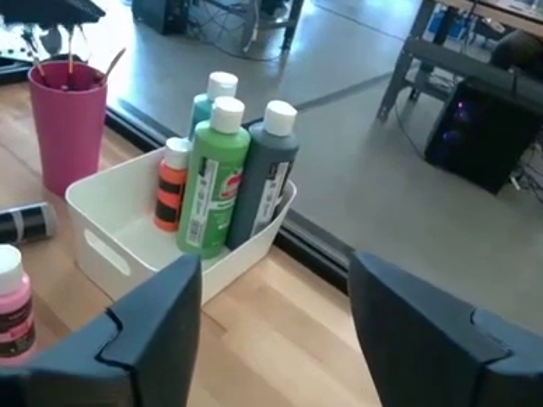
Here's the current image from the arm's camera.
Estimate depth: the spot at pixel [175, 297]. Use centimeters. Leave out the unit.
8
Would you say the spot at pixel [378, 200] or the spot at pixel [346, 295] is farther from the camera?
spot at pixel [378, 200]
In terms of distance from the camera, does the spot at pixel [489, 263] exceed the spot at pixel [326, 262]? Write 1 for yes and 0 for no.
1
